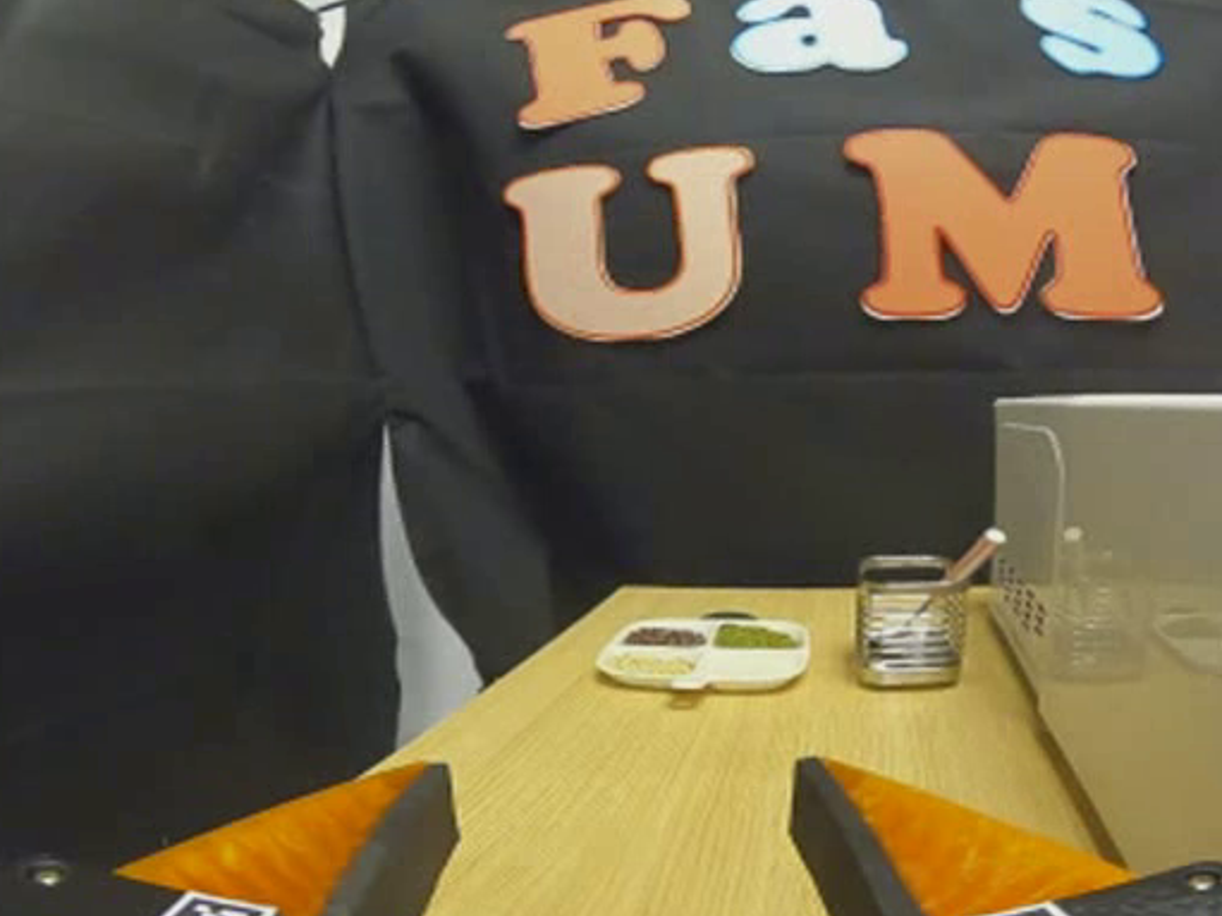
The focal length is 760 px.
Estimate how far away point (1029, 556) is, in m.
0.489
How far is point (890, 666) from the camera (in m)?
0.520
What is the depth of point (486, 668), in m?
1.138
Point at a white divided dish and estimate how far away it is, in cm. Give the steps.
Position in the image: (706, 651)
Opposite edges: (599, 654), (809, 654)
Apparent size = 809 - 599 = 210 px
Real size ≈ 17.0 cm
Depth = focal length * real size / apparent size = 760 * 17.0 / 210 = 61.5 cm
